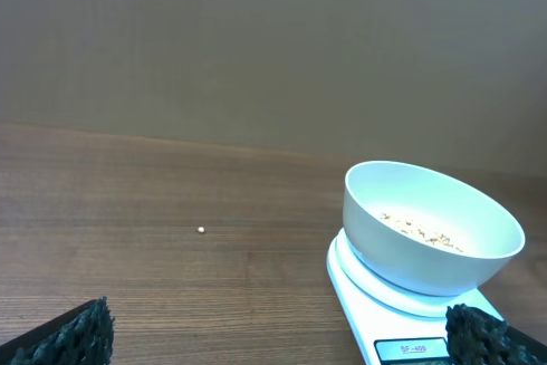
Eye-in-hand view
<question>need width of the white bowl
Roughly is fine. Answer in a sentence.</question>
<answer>To fit around the white bowl, the fingers should spread 14 cm.</answer>
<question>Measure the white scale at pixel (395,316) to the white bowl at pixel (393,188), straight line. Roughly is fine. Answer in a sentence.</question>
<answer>Measured point to point, the white scale at pixel (395,316) and the white bowl at pixel (393,188) are 16 cm apart.</answer>
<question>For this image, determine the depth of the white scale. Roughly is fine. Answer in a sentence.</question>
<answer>Measured from the camera, the white scale is 31 cm away.</answer>
